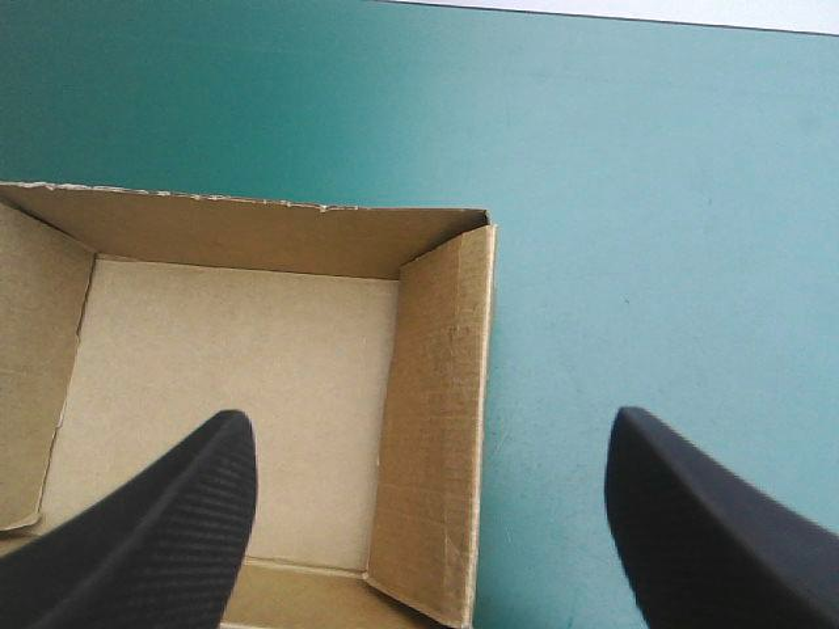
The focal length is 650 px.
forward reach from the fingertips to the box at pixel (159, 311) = 264 millimetres
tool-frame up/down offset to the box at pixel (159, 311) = Down: 83 millimetres
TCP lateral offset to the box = Left: 161 millimetres
